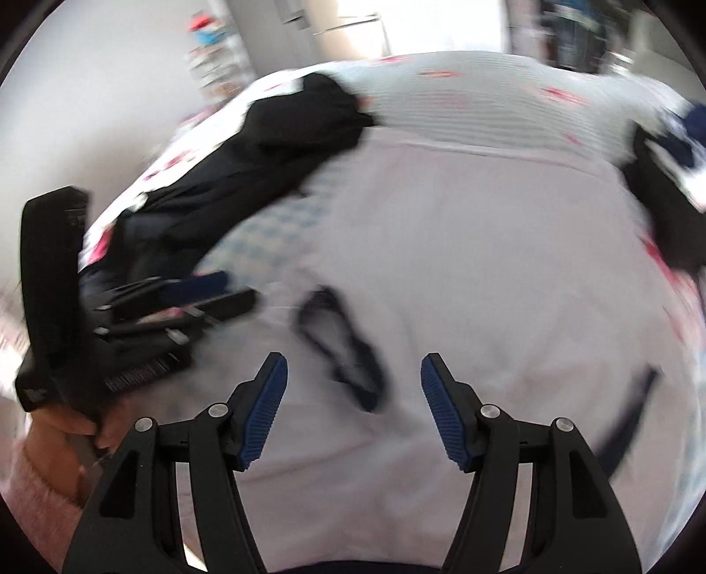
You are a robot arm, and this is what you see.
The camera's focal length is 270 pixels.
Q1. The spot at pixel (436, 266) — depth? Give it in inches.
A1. 7.7 inches

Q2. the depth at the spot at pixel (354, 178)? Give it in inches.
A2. 11.2 inches

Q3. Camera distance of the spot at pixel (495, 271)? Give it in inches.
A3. 7.1 inches

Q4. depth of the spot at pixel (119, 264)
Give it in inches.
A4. 10.7 inches

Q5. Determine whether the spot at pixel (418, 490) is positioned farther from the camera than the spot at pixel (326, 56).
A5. No

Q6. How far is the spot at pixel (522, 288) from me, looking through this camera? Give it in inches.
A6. 6.5 inches

